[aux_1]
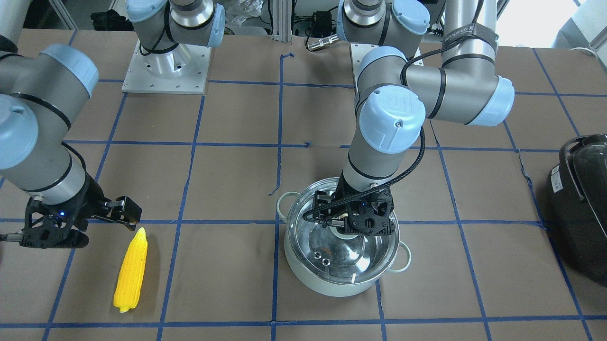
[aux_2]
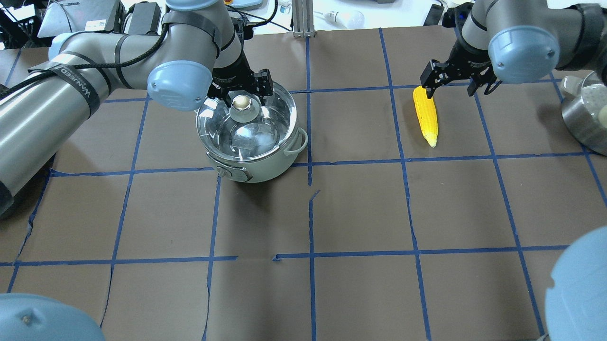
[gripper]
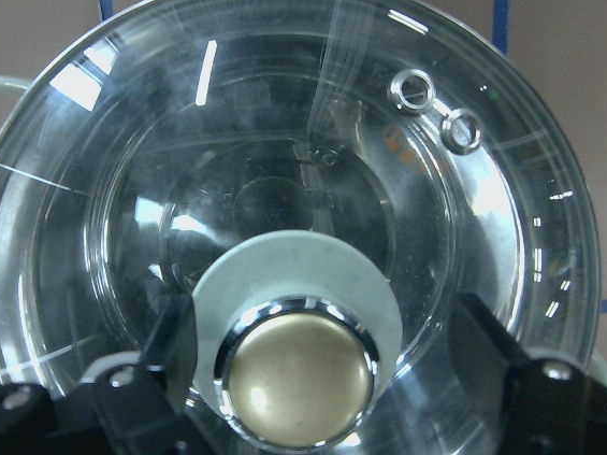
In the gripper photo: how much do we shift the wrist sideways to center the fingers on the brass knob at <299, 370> Left 7 mm
